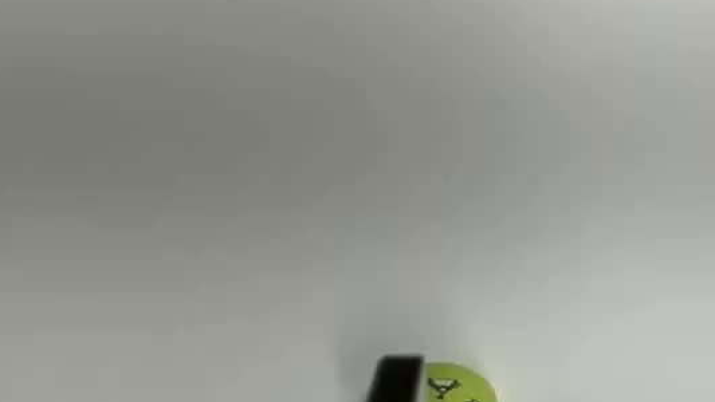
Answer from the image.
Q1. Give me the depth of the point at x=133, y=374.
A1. Approximately 66.7 centimeters

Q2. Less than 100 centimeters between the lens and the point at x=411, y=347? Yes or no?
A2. Yes

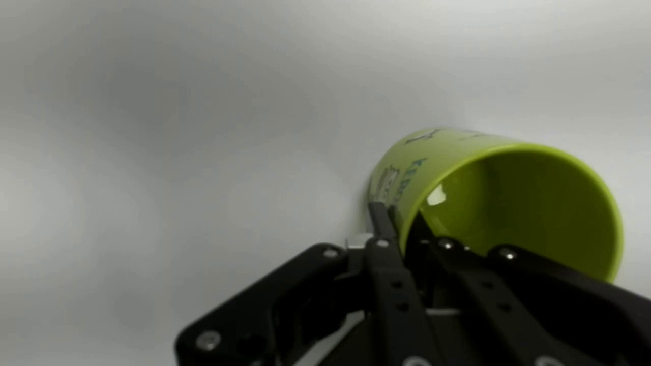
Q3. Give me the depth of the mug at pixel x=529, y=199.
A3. Approximately 17.9 centimeters

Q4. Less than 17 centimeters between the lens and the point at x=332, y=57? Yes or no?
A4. No

